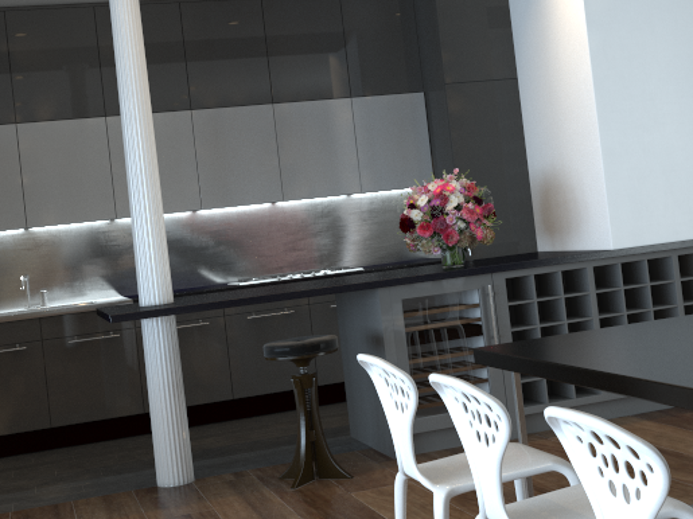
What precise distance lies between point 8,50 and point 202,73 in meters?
1.33

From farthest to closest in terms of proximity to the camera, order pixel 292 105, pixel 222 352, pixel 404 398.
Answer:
pixel 292 105 > pixel 222 352 > pixel 404 398

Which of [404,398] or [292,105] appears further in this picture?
[292,105]

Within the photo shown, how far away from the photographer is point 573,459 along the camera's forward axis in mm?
2483

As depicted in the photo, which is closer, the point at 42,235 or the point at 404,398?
the point at 404,398

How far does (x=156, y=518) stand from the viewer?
5597mm

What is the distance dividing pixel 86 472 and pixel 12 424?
3.64 ft

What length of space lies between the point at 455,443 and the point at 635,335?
2.34 meters

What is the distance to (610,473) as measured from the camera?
2.35m

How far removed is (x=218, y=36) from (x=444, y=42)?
165 cm

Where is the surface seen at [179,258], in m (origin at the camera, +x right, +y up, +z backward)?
(-1.23, 0.01, -8.93)

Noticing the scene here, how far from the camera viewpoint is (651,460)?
216cm

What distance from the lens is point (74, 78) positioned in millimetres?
8368

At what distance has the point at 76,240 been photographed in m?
8.74

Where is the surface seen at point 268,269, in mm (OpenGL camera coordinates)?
(-587, -72, -9106)

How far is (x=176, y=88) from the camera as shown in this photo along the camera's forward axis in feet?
28.1

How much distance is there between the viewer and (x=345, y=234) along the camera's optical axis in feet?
30.4

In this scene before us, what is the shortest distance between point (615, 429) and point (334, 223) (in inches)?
281

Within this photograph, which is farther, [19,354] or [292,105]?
[292,105]

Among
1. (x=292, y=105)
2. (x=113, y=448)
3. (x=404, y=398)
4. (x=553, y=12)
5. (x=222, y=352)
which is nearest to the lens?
(x=404, y=398)

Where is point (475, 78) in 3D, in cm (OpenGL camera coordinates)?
(95, 134, -872)

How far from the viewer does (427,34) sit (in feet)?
29.1

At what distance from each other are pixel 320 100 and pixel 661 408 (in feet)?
11.6
